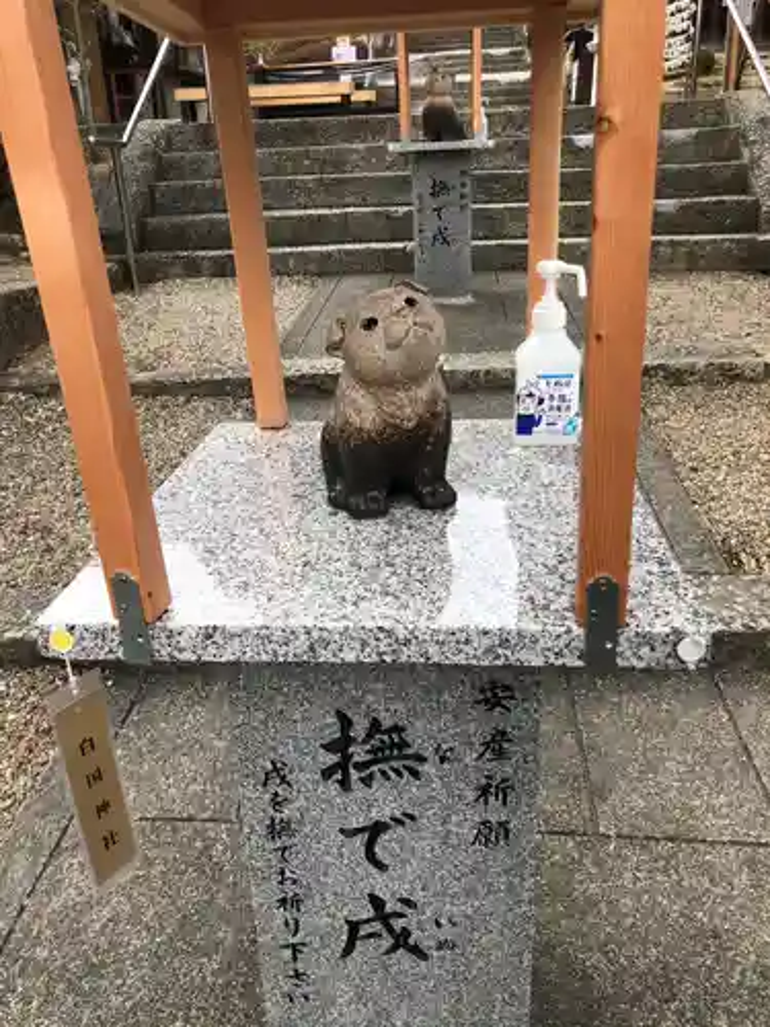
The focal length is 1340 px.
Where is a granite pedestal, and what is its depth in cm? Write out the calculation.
Position in the image: (385, 569)
Edge pixels: (95, 563), (693, 582)
Size in the image = sqrt((693 - 95)^2 + (582 - 563)^2) = 598 px
True size ≈ 56.2 cm
Distance = focal length * true size / size in the image = 1340 * 56.2 / 598 = 125.9 cm
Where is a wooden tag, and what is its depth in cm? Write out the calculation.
Position in the image: (93, 775)
Edge pixels: (79, 678), (113, 876)
Size in the image = sqrt((113 - 79)^2 + (876 - 678)^2) = 201 px
True size ≈ 17.5 cm
Distance = focal length * true size / size in the image = 1340 * 17.5 / 201 = 116.7 cm
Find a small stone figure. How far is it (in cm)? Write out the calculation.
Position in the image: (389, 405)
Edge pixels: (380, 516), (395, 286)
Size in the image = sqrt((395 - 380)^2 + (516 - 286)^2) = 230 px
True size ≈ 22.6 cm
Distance = focal length * true size / size in the image = 1340 * 22.6 / 230 = 131.7 cm
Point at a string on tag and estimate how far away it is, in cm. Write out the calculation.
Position in the image: (64, 652)
Edge pixels: (58, 627), (74, 691)
Size in the image = sqrt((74 - 58)^2 + (691 - 627)^2) = 66 px
True size ≈ 5.8 cm
Distance = focal length * true size / size in the image = 1340 * 5.8 / 66 = 117.8 cm
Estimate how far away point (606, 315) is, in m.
1.053
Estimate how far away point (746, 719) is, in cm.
212.9
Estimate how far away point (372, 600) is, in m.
1.206
